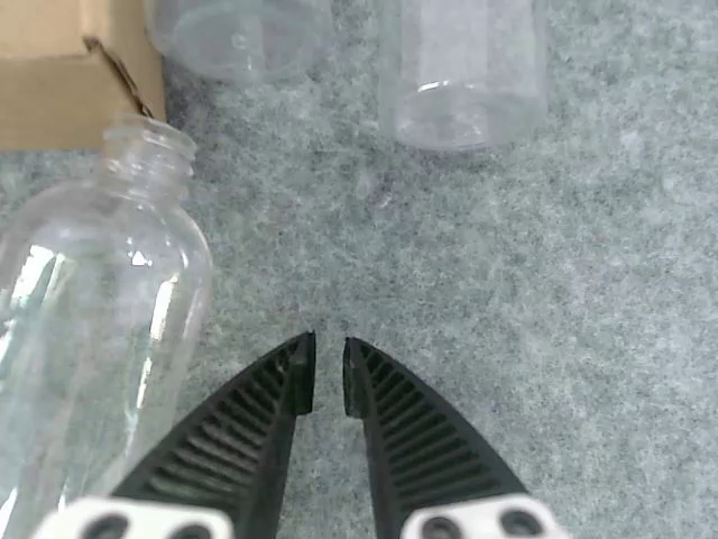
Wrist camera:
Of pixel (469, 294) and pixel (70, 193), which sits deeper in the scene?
Pixel (469, 294).
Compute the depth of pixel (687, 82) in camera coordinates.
172 millimeters.
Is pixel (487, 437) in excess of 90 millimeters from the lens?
Yes.
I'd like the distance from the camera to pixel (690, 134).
170 millimeters.
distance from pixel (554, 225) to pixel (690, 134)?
61 millimeters.
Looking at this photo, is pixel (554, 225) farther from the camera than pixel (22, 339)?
Yes.
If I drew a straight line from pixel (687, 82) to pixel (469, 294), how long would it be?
108 millimeters.
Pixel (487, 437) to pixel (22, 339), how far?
118 millimeters.
